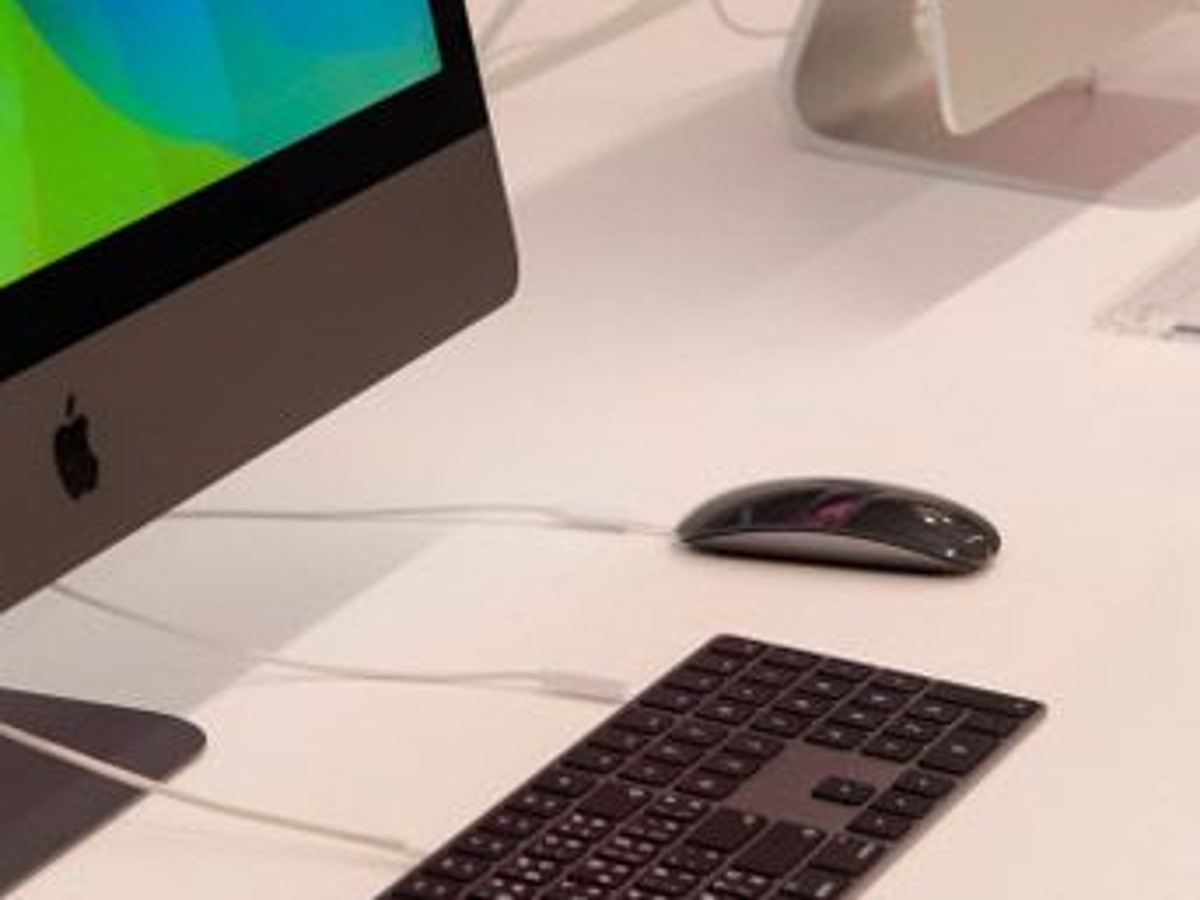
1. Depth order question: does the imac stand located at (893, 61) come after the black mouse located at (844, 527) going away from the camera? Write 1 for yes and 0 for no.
1
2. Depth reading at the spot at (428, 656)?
About 1.68 metres.
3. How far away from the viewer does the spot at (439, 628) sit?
Around 1.70 metres.
